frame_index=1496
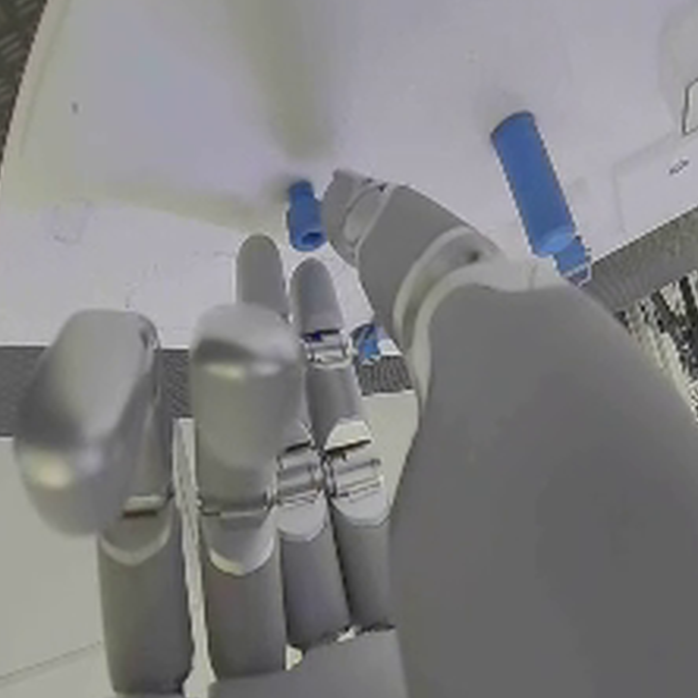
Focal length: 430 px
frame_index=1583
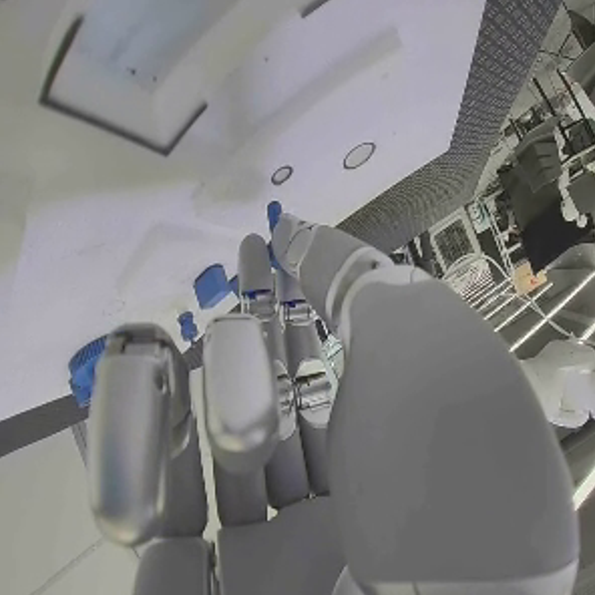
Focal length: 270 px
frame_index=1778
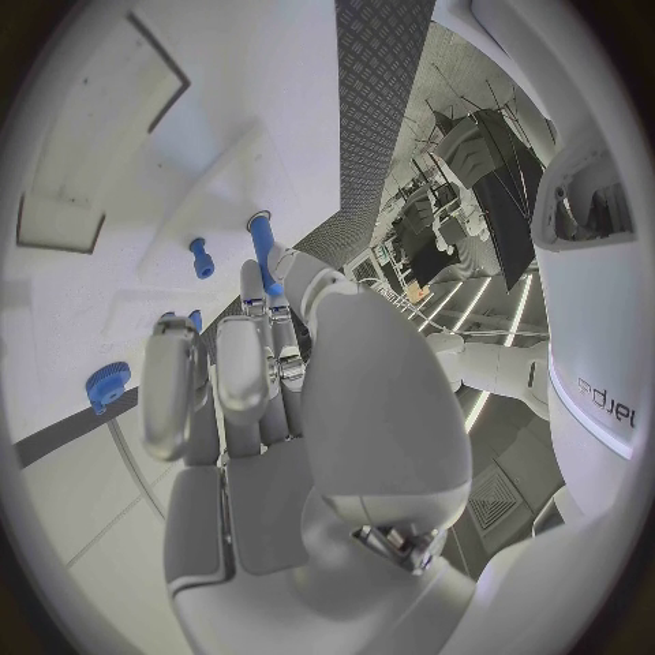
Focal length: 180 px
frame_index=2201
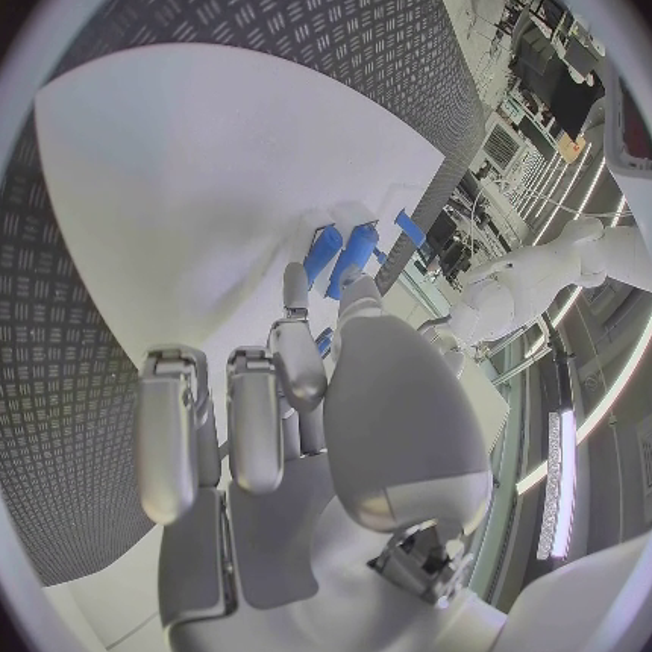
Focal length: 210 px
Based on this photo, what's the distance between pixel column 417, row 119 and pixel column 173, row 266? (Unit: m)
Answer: approx. 0.205 metres
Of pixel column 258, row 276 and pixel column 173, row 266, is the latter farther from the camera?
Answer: no
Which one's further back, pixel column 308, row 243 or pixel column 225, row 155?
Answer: pixel column 308, row 243
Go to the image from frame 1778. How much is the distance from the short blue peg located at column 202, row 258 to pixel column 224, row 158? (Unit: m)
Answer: approx. 0.054 metres
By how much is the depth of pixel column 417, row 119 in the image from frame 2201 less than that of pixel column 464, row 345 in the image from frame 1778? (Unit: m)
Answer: 0.217 metres
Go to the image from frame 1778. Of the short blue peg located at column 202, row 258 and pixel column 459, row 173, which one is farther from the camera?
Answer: pixel column 459, row 173
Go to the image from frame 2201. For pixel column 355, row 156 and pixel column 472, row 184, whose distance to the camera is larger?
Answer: pixel column 472, row 184
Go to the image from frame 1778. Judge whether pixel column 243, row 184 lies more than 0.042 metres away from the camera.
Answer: yes
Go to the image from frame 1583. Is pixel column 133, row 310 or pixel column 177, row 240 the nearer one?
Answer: pixel column 177, row 240
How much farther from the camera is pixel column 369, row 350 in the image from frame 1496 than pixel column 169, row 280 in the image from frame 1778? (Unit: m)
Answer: 0.187 metres
